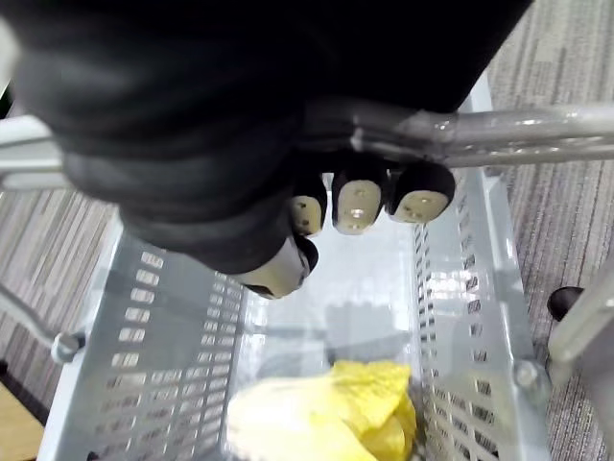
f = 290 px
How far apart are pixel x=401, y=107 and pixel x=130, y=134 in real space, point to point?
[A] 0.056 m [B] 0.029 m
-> [A]
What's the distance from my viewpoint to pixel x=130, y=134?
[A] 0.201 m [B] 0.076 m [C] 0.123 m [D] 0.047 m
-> [D]
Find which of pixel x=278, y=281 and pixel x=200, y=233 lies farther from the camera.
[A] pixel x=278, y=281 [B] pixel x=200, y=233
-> [A]
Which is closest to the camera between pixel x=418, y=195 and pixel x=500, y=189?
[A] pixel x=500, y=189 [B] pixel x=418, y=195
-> [B]
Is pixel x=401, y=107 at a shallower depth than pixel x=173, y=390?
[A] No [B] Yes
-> [B]
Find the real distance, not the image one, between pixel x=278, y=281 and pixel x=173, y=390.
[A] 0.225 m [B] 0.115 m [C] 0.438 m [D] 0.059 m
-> [A]
